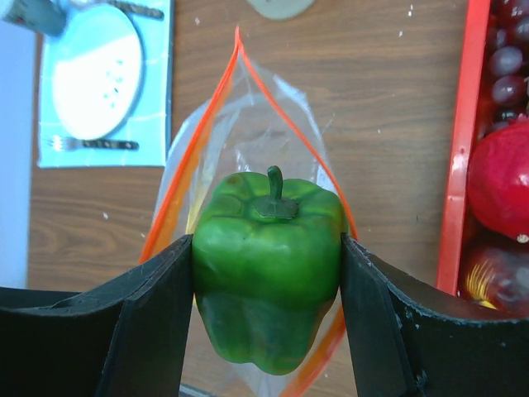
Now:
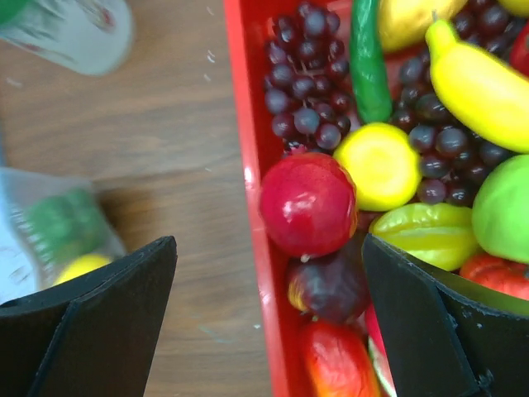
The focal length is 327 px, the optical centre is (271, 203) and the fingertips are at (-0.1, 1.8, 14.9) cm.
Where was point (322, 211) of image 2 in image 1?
out of view
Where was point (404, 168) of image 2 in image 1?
out of view
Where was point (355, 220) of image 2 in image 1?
out of view
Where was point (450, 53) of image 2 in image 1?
out of view
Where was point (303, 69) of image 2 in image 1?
out of view
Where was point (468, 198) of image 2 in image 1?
out of view
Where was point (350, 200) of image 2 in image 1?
out of view
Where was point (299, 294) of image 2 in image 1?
[486, 279]
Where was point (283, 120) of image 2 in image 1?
[510, 84]
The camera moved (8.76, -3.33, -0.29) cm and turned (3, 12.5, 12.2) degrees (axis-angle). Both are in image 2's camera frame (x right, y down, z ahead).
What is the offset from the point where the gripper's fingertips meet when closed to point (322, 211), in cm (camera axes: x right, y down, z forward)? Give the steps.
Same point in image 1: out of view, so can't triangulate
Depth by eye ≈ 21.1 cm
Right of the camera = (x − centre x) × depth / focal length = (322 − 271) × 21.1 / 327 = 3.3 cm
Down from the camera = (y − centre y) × depth / focal length = (211 − 203) × 21.1 / 327 = 0.5 cm
From the fingertips = (right, down, depth) − fingertips = (3.3, 0.5, 21.1) − (-0.1, 1.8, 14.9) = (3.4, -1.3, 6.2) cm
Would closing now pinch that exact spot? no
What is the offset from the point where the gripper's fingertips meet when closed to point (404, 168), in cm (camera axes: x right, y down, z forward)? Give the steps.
Same point in image 1: out of view, so can't triangulate
Depth by eye ≈ 24.9 cm
Right of the camera ≈ 10.3 cm
Down from the camera ≈ -2.7 cm
From the fingertips = (right, down, depth) − fingertips = (10.3, -2.7, 24.9) − (-0.1, 1.8, 14.9) = (10.4, -4.5, 10.0) cm
Would closing now pinch that exact spot? no
